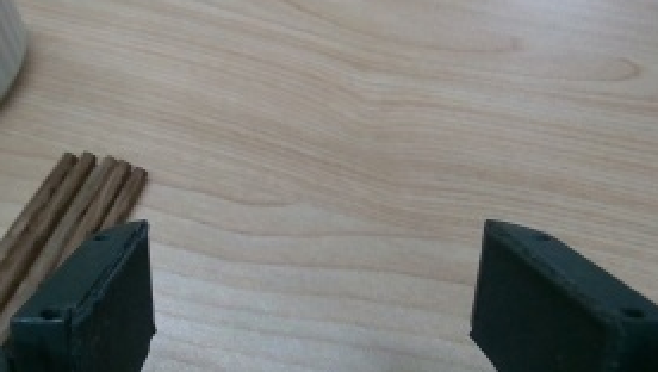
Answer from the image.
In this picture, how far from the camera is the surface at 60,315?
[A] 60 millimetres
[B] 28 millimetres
[A]

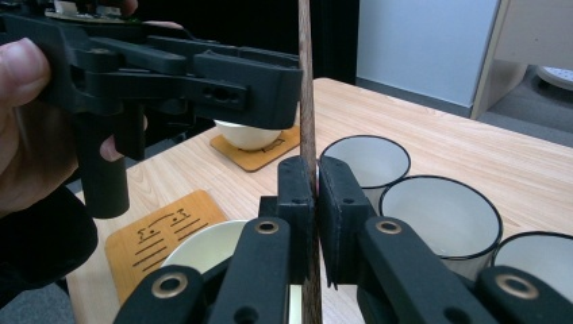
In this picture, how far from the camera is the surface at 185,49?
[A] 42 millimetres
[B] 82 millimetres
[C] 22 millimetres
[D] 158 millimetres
[D]

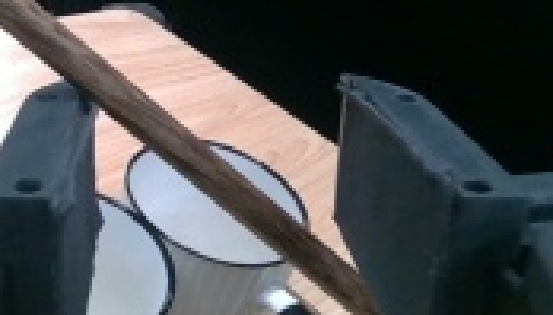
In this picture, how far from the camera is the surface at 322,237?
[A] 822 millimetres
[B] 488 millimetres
[B]

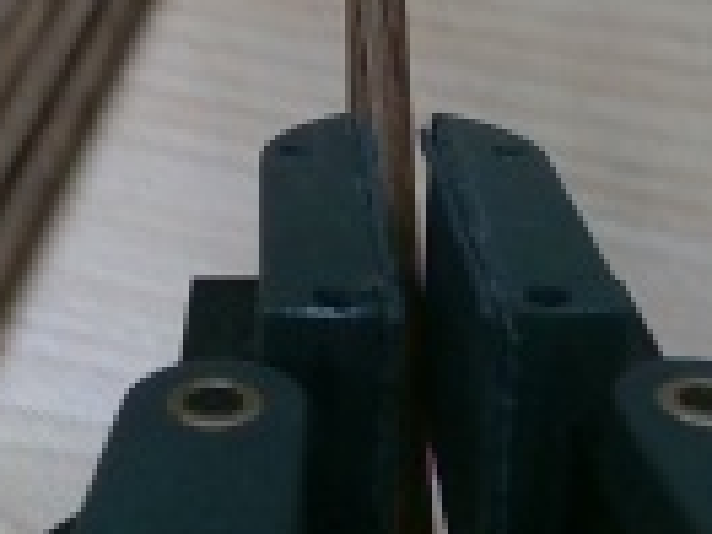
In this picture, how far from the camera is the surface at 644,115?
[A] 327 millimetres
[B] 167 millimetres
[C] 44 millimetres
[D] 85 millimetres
[B]

